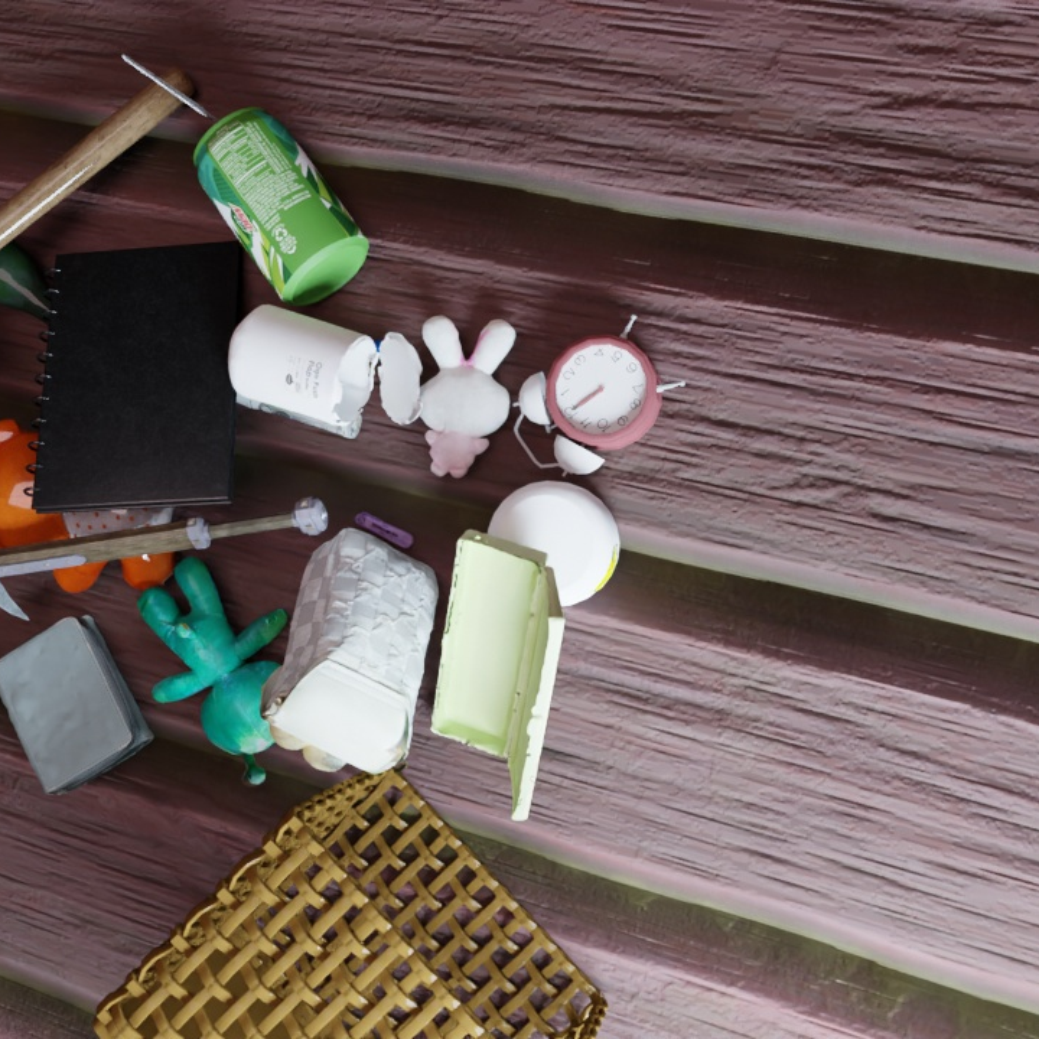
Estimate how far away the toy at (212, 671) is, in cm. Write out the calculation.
Edge pixels: (188, 557), (255, 785)
True size ≈ 19.2 cm
Size in the image = √((255 − 188)² + (785 − 557)²) = 238 px
Focal length ≈ 1320 px
Distance = focal length × true size ÷ size in the image = 1320 × 19.2 ÷ 238 = 106.5 cm
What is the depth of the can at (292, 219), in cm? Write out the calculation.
Edge pixels: (215, 121), (338, 290)
True size ≈ 16.7 cm
Size in the image = √((338 − 215)² + (290 − 121)²) = 209 px
Distance = focal length × true size ÷ size in the image = 1320 × 16.7 ÷ 209 = 105.5 cm
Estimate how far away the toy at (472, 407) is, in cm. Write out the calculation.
Edge pixels: (450, 319), (442, 477)
True size ≈ 12.3 cm
Size in the image = √((450 − 442)² + (477 − 319)²) = 158 px
Distance = focal length × true size ÷ size in the image = 1320 × 12.3 ÷ 158 = 102.8 cm
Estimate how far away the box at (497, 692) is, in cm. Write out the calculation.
Edge pixels: (550, 569), (512, 819)
True size ≈ 18.4 cm
Size in the image = √((550 − 512)² + (819 − 569)²) = 253 px
Distance = focal length × true size ÷ size in the image = 1320 × 18.4 ÷ 253 = 96.0 cm
